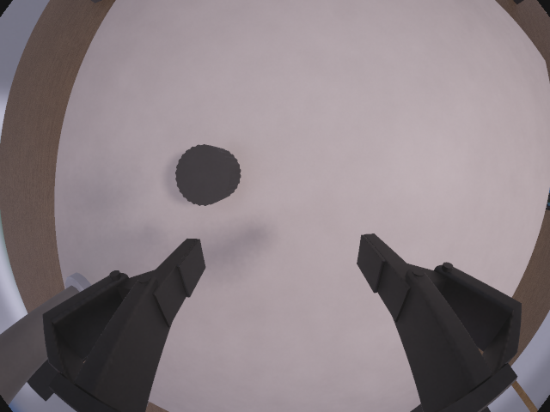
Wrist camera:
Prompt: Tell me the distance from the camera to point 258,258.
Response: approx. 6.8 inches

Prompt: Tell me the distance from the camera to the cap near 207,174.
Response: approx. 5.3 inches

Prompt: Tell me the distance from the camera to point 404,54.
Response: approx. 5.0 inches

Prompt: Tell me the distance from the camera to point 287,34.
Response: approx. 5.4 inches

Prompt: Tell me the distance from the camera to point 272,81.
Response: approx. 5.7 inches

